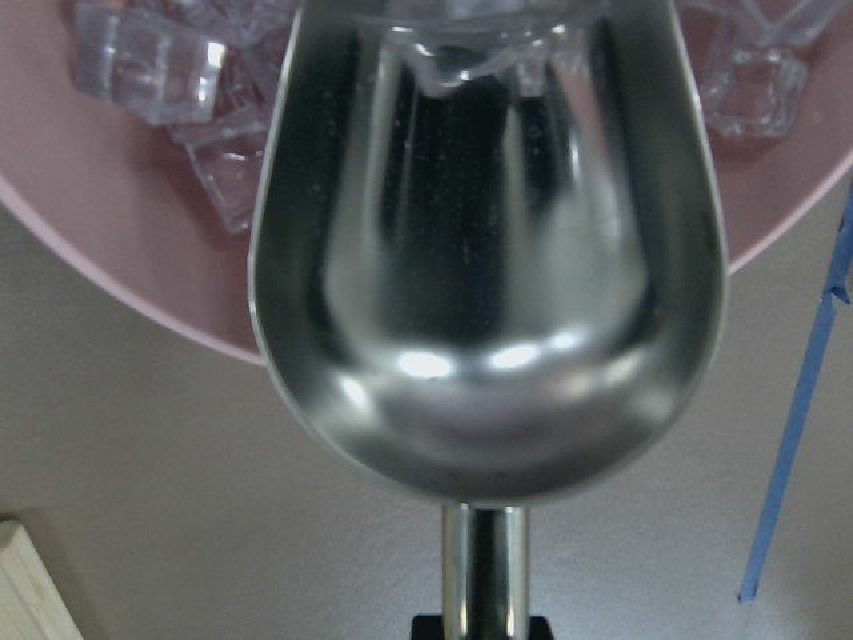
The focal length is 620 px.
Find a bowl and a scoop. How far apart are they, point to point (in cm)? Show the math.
Bowl: at (99, 183), depth ≈ 13.8 cm
Scoop: at (487, 260), depth ≈ 13.6 cm
Gap in the image plane ≈ 8.9 cm
Depth gap = 13.8 − 13.6 = 0.2 cm
Distance = √(gap in the image plane² + depth gap²) = √(8.9² + 0.2²) = 8.9 cm
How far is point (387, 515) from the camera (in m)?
0.286
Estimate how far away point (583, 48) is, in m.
0.141
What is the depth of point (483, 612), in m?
0.110
